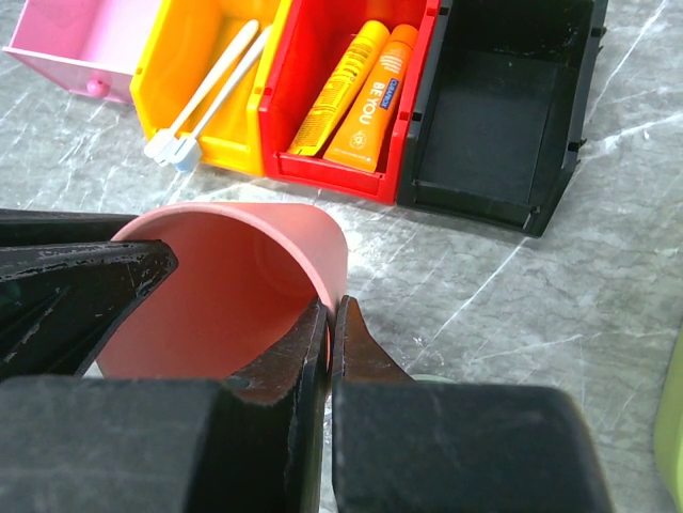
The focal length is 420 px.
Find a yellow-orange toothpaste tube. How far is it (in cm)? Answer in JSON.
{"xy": [339, 91], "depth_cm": 36.8}
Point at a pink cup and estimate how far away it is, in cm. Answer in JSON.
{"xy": [254, 261], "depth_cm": 22.9}
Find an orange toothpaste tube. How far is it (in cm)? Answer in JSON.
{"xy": [356, 143], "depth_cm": 35.5}
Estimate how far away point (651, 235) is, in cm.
34.7
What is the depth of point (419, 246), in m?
0.377
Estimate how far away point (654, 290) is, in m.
0.340
